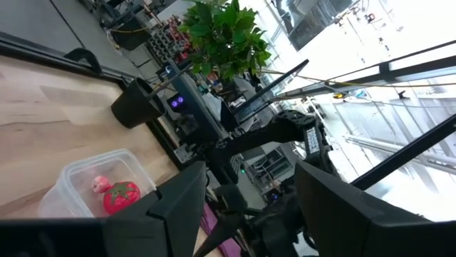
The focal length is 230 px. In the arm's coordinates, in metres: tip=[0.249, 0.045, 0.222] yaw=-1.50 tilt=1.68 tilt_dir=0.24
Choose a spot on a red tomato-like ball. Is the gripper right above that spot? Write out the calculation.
Red tomato-like ball: pixel (120, 198)
Where the gripper would land: below the picture
Error right in the picture ≈ -0.004 m
Error up in the picture ≈ 0.236 m
Picture right, in the arm's axes = (cos(yaw), sin(yaw)) = (cos(-1.50), sin(-1.50)) = (0.071, -0.997)
Picture up, in the arm's axes = (-sin(yaw), cos(yaw)) = (0.997, 0.071)
Move = error right · picture right + error up · picture up = -0.004 · (0.071, -0.997) + 0.236 · (0.997, 0.071) = (0.235, 0.021) m
Goal = tip + move = (0.249, 0.045) + (0.235, 0.021) = (0.484, 0.066) m
Length of the move = √(0.235² + 0.021²) = 0.236 m
Lined up (within 0.02 m)? 0.236 ≥ 0.02, so no
